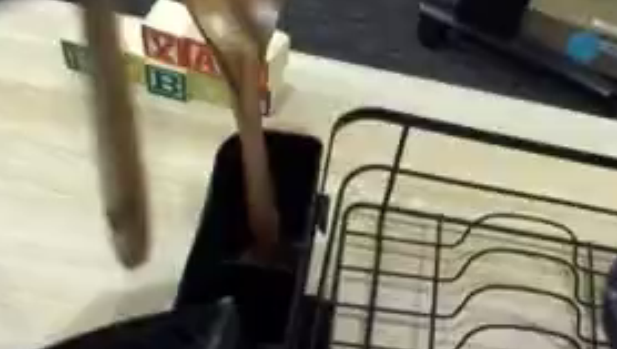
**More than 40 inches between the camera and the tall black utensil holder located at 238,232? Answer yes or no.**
no

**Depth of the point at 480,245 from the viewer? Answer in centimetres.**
56.7 centimetres.

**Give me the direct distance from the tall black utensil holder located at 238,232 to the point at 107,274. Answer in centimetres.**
Around 10.6 centimetres, point to point.

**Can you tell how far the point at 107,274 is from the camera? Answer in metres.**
0.523 metres.

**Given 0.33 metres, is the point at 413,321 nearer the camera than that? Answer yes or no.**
no

